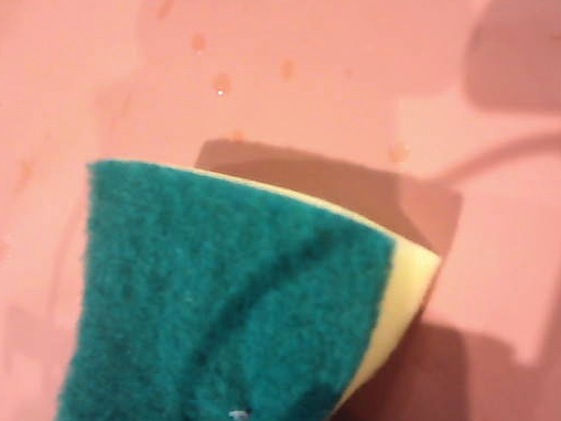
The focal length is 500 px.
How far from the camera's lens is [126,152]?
0.151 m

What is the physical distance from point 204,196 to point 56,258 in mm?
87

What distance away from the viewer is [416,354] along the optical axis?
0.337 ft

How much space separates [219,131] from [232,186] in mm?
42

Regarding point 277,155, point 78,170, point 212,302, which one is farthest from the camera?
point 78,170

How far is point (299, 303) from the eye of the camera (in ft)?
0.277

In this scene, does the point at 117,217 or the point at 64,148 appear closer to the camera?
the point at 117,217

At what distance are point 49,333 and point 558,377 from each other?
14.2 centimetres

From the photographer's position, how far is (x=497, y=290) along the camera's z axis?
0.313 feet

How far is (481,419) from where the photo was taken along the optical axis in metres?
0.095

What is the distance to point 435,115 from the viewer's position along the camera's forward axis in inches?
4.13

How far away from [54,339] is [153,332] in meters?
0.076

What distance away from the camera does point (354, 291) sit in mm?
82

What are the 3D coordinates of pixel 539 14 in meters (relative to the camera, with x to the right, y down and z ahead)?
(0.051, -0.038, 0.096)

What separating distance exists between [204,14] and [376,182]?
0.070 m

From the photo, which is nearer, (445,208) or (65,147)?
(445,208)

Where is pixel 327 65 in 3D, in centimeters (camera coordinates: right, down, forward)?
(1.1, -3.4, 11.9)

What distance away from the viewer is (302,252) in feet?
0.280

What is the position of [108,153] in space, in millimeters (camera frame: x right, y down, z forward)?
(-51, -17, 154)

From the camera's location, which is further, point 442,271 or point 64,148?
point 64,148

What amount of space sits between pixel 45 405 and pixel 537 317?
0.470 feet

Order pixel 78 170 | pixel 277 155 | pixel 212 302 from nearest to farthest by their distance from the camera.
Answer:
pixel 212 302
pixel 277 155
pixel 78 170

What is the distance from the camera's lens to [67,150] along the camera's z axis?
16.4 cm
